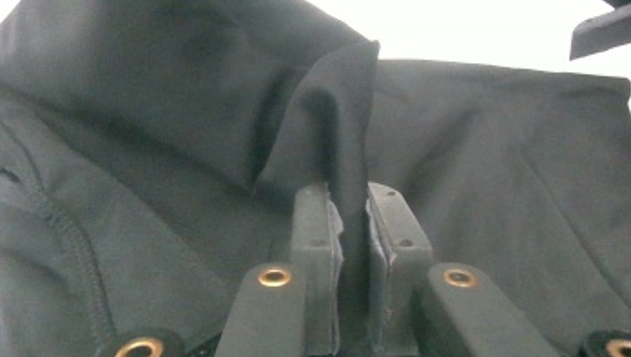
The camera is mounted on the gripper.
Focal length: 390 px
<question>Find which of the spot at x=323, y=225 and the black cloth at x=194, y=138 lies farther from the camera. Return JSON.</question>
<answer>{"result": "black cloth at x=194, y=138"}</answer>
